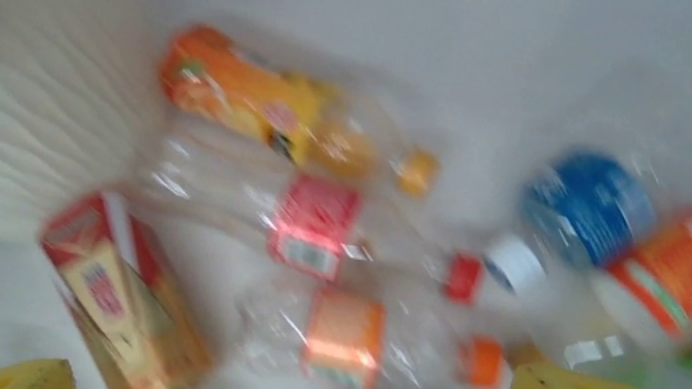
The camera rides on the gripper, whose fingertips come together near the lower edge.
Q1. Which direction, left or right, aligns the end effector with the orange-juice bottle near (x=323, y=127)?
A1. right

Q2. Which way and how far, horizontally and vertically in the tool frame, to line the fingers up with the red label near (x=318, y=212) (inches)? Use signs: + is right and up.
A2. +0.7, -3.1

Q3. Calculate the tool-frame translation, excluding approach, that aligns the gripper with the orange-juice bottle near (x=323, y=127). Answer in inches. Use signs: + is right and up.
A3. +0.8, -1.5

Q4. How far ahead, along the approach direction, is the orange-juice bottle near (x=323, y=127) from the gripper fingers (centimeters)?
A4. 25.8

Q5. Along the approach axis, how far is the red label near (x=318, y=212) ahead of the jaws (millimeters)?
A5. 212

